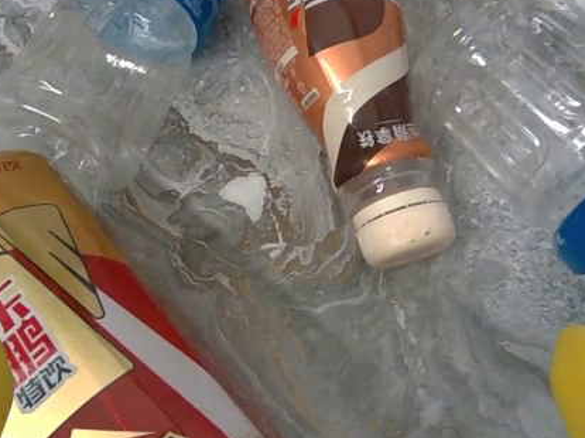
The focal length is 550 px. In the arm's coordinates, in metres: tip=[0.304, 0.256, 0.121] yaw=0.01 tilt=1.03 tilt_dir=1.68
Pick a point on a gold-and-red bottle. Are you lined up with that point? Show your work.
Gold-and-red bottle: pixel (61, 332)
Going straight down, the gripper lands at: (335, 429)
Gap right in the image ~ -0.065 m
Gap up in the image ~ 0.018 m
Image right, in the arm's axes = (cos(yaw), sin(yaw)) = (cos(0.01), sin(0.01)) = (1.000, 0.010)
Image up, in the arm's axes = (-sin(yaw), cos(yaw)) = (-0.010, 1.000)
Move = gap right * image right + gap up * image up = -0.065 * (1.000, 0.010) + 0.018 * (-0.010, 1.000) = (-0.065, 0.017) m
Goal = tip + move = (0.304, 0.256) + (-0.065, 0.017) = (0.239, 0.273) m
Distance to move = sqrt((-0.065)**2 + 0.017**2) = 0.067 m
Lined up (within 0.02 m)? 0.067 >= 0.02, so no
